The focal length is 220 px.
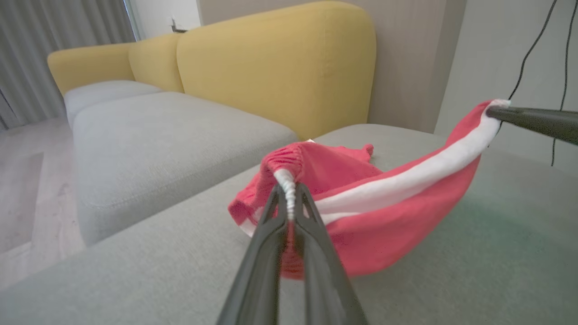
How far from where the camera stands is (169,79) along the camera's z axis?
4.686ft

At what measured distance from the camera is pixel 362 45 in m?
0.68

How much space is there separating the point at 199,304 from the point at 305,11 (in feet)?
2.43

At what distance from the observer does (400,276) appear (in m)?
0.20

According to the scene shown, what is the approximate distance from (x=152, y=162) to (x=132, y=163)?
0.138 feet

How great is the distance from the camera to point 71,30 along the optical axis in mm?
2246

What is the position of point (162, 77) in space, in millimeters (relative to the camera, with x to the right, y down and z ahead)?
(-873, -661, 1504)

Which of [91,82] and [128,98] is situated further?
[91,82]

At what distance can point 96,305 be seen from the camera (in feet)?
0.61

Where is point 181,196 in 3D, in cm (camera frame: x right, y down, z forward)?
(-22.5, 5.0, 45.9)

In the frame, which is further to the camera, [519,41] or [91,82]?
[91,82]

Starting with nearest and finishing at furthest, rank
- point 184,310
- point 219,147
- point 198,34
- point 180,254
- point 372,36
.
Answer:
point 184,310, point 180,254, point 219,147, point 372,36, point 198,34

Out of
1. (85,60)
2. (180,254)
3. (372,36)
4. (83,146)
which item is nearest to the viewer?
(180,254)

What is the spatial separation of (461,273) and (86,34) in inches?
143.33

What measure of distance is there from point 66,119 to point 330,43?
2.90m

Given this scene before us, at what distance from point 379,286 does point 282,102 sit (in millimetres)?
678

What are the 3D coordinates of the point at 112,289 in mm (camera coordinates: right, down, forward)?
(-167, 110, 201)

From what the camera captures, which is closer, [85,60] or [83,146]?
[83,146]

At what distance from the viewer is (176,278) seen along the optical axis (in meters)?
0.20

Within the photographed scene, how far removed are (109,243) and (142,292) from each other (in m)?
0.11

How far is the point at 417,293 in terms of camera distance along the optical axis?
0.601ft

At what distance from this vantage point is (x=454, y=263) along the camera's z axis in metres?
0.21

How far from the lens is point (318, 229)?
77mm
